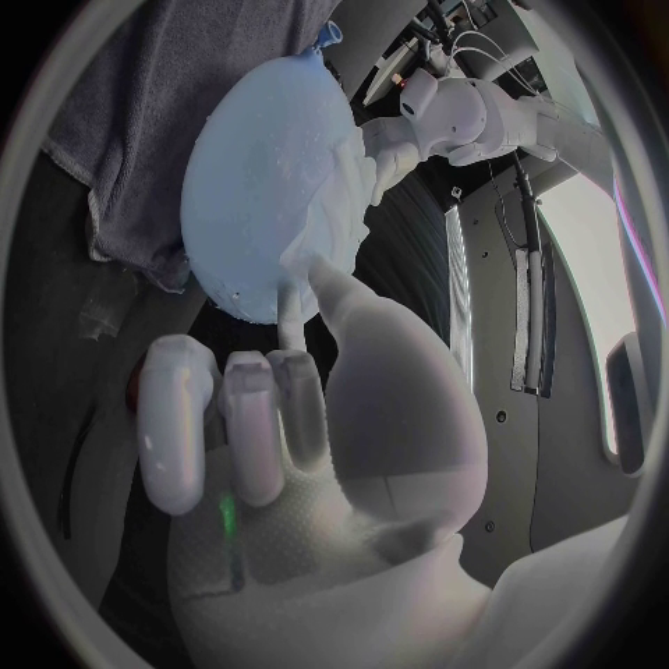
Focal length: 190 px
**Question:** What is the distance between the camera and pixel <416, 279>? Measure in feet. Digits only.
**Answer:** 4.5

**Question:** How far into the scene is pixel <381, 218>, counting from the camera? Measure in feet. Digits only.
**Answer:** 4.3

**Question:** how far away is pixel <457, 202> from the camera in this shot
Measure in feet. Digits only.
**Answer:** 7.1

**Question:** Which one is closer to the lens, pixel <322, 336> or pixel <491, 339>, in this image?
**Answer:** pixel <322, 336>

**Question:** depth of pixel <491, 286>
Measure in feet. Digits only.
**Answer:** 4.4

**Question:** Estimate the distance from the camera to pixel <467, 365>. Measure in feet. Digits only.
**Answer:** 4.2

